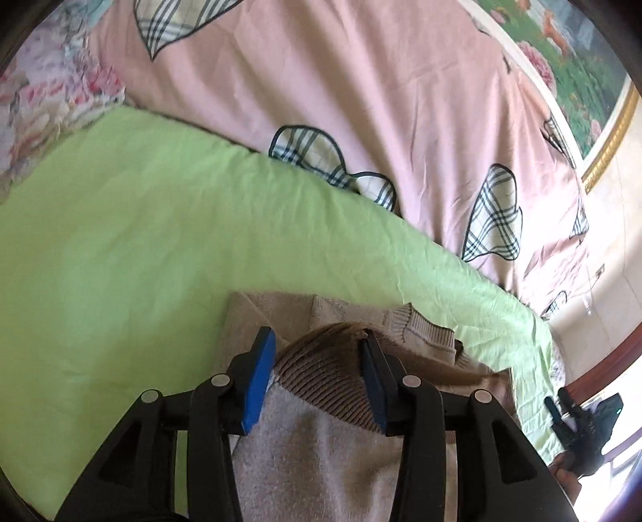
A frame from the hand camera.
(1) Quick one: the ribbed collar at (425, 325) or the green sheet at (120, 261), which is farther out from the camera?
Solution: The ribbed collar.
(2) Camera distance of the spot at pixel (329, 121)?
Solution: 0.252 m.
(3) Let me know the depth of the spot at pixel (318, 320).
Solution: 0.197 m.
